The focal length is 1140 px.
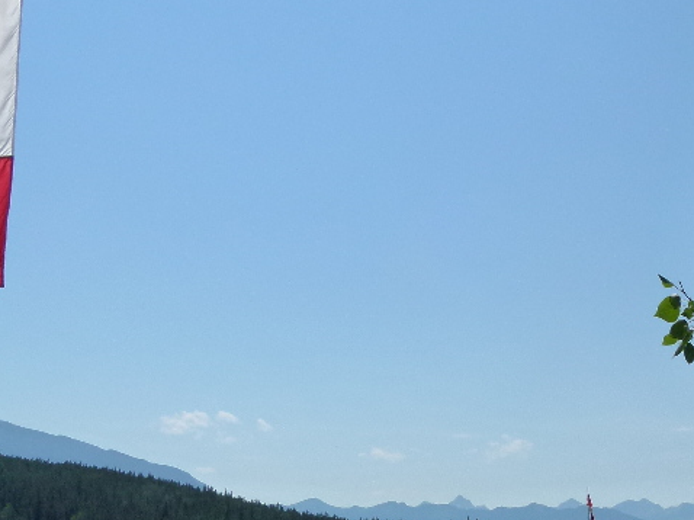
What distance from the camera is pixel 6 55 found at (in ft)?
25.8

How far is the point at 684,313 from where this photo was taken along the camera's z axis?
196 inches

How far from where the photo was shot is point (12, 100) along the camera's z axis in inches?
309

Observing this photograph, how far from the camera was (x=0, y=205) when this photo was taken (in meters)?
7.73
